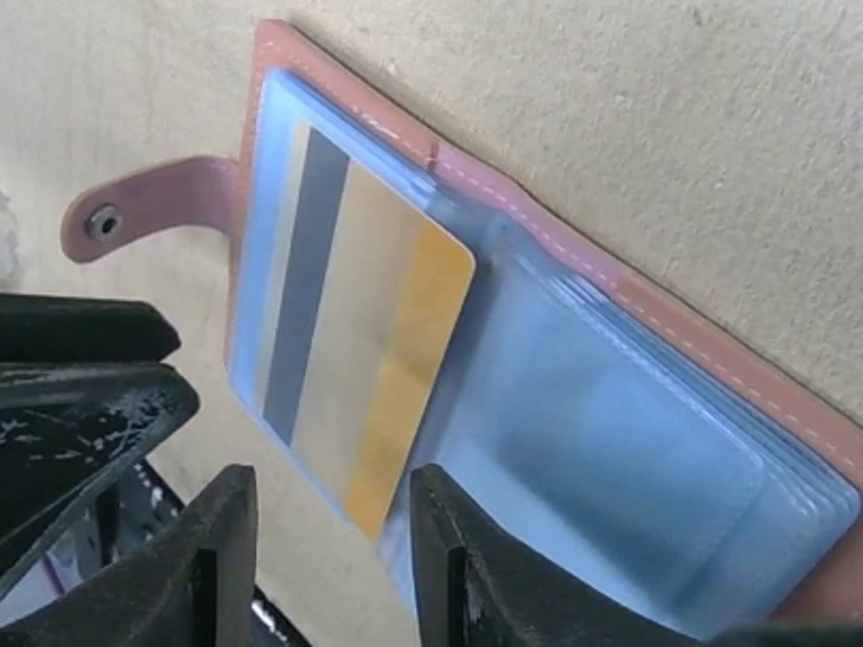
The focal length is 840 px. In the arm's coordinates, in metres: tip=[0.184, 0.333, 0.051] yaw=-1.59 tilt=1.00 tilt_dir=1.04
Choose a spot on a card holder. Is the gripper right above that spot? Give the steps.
Card holder: pixel (782, 477)
Spot straight below the gripper: (453, 431)
Gap right in the picture ≈ 0.062 m
Gap up in the picture ≈ 0.020 m (as if seen from straight overhead; perspective puts the point's pixel below the landing spot)
Picture right, in the arm's axes = (cos(yaw), sin(yaw)) = (cos(-1.59), sin(-1.59)) = (-0.019, -1.000)
Picture up, in the arm's axes = (-sin(yaw), cos(yaw)) = (1.000, -0.019)
Move = gap right × picture right + gap up × picture up = 0.062 × (-0.019, -1.000) + 0.020 × (1.000, -0.019) = (0.019, -0.062) m
Target = tip + move = (0.184, 0.333) + (0.019, -0.062) = (0.203, 0.271) m
Length of the move = √(0.019² + (-0.062)²) = 0.065 m
Lined up (within 0.02 m)? 0.065 ≥ 0.02, so no
